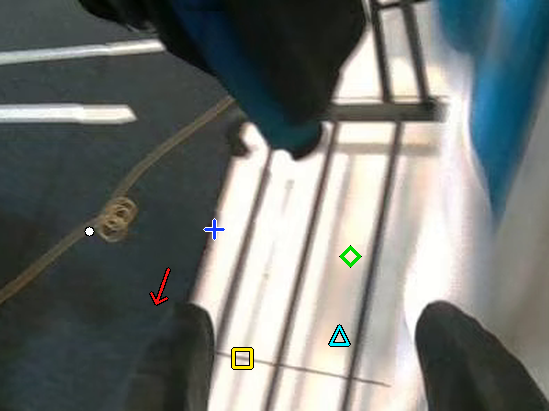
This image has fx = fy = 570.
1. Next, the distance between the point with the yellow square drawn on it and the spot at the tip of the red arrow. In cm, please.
18.8
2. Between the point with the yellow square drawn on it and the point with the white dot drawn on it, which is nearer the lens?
point with the yellow square drawn on it
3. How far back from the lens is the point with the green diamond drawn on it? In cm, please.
89.9
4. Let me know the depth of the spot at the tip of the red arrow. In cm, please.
94.4
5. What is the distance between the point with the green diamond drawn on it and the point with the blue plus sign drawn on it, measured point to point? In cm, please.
25.5
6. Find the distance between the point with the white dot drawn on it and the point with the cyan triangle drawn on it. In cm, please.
53.6
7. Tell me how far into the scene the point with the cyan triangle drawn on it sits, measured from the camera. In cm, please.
83.7
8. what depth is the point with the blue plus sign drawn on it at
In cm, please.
100.4
